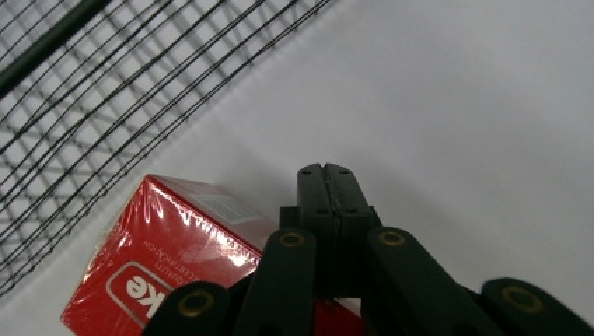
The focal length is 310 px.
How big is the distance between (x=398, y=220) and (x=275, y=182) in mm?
56

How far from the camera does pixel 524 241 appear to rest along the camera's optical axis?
0.402ft

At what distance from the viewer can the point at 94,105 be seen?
0.515 feet

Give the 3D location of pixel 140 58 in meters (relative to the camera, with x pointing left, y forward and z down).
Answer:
(0.080, 0.156, -0.057)

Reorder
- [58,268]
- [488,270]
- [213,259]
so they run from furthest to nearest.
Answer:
[58,268] > [488,270] > [213,259]

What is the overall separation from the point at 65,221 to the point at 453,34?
0.680 ft

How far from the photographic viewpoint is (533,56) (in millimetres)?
131

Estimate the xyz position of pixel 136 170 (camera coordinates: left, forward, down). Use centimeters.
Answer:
(7.9, 15.0, 0.1)

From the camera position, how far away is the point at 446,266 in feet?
0.413

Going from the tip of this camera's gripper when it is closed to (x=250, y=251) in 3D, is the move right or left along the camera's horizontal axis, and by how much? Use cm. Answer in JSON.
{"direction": "left", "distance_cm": 2.0}

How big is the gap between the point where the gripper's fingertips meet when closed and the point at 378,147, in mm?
39

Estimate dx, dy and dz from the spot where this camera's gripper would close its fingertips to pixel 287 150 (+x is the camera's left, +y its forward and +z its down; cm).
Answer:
(1.3, 2.8, -1.4)

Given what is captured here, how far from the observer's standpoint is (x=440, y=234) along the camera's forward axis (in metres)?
0.127

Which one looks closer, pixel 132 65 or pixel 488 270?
pixel 488 270

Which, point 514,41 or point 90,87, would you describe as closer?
point 514,41

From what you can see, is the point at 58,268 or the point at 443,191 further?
the point at 58,268

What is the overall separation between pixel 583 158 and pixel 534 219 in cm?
3.2

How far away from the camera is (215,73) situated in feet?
0.492

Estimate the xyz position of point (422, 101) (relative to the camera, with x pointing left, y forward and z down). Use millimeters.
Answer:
(-56, 135, -29)

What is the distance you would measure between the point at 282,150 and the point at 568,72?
0.415 feet

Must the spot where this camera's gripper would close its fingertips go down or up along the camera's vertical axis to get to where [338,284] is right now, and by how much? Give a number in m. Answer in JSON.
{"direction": "down", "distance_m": 0.022}

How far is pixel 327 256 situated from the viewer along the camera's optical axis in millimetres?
74

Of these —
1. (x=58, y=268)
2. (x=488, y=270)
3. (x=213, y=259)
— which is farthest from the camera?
(x=58, y=268)

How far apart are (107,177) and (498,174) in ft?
0.594

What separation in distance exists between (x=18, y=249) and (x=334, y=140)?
0.550 feet

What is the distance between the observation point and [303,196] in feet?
0.272

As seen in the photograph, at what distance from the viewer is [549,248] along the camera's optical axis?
0.121 meters
